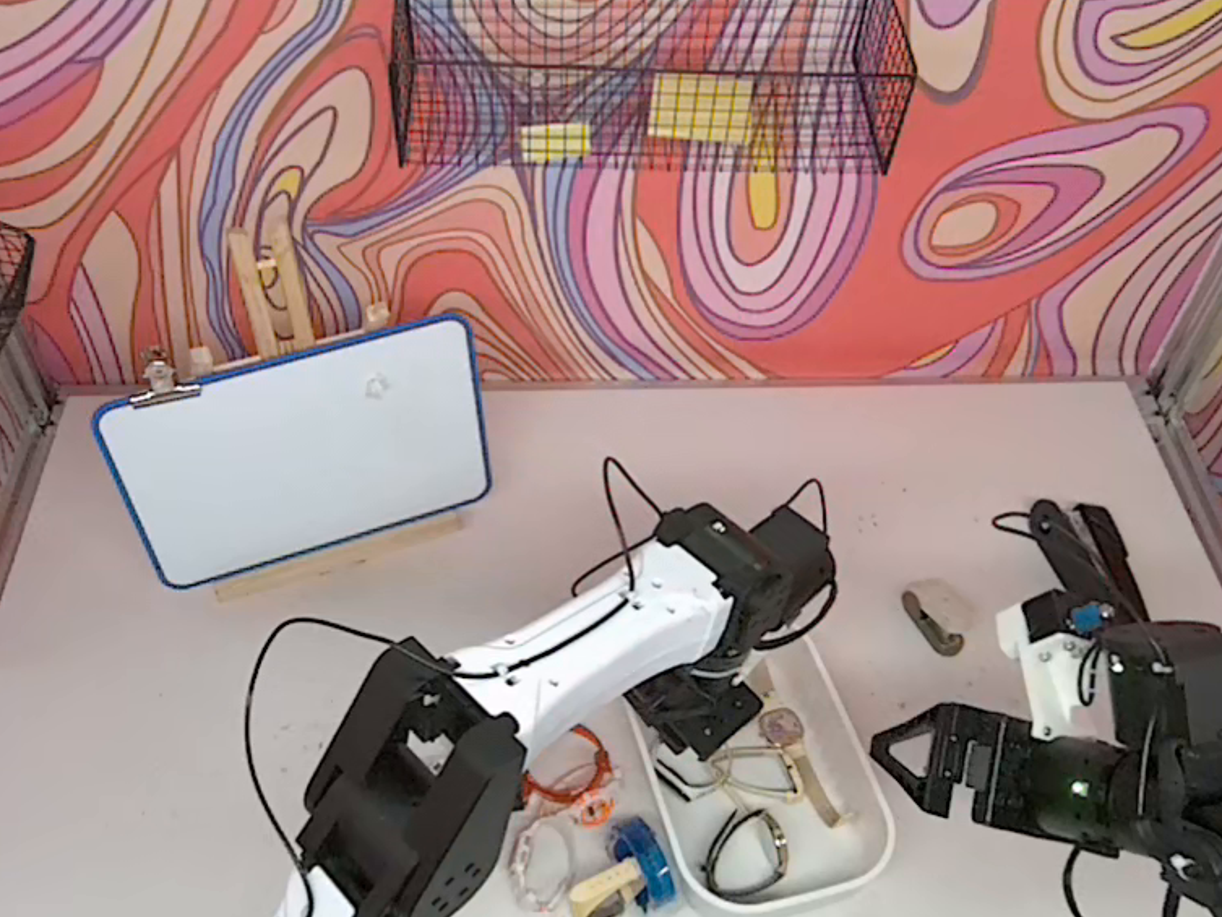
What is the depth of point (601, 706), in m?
0.65
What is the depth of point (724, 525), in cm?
73.2
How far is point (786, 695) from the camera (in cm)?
99.2
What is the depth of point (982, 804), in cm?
68.5
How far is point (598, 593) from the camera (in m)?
0.67
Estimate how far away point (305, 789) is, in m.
0.63
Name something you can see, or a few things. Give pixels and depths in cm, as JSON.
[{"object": "blue framed whiteboard", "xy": [279, 456], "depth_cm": 91.3}]
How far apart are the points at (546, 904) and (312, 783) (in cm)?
31.6
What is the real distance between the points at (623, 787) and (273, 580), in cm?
35.3
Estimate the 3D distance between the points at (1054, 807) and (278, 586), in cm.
65.3
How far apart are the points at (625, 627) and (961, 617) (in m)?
0.48
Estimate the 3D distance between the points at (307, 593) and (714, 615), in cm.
47.9
